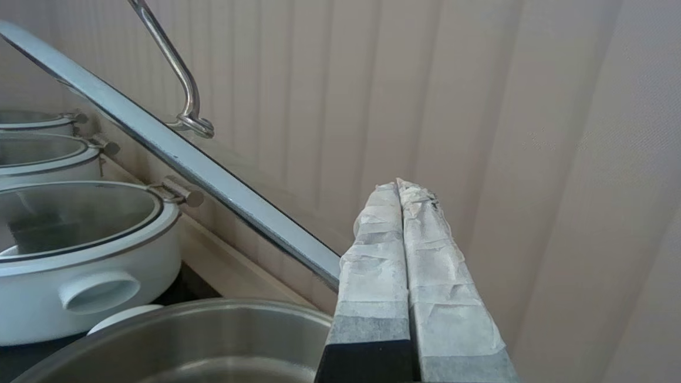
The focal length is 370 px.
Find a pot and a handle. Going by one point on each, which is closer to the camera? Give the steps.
Pot: at (219, 353), depth ≈ 39.0 cm
Handle: at (100, 291), depth ≈ 45.6 cm
Comparison: 39.0 < 45.6
Closer: pot
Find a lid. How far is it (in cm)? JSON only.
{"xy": [58, 218], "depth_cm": 60.6}
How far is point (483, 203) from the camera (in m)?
0.338
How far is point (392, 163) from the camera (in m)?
0.395
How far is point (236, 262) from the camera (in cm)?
67.1
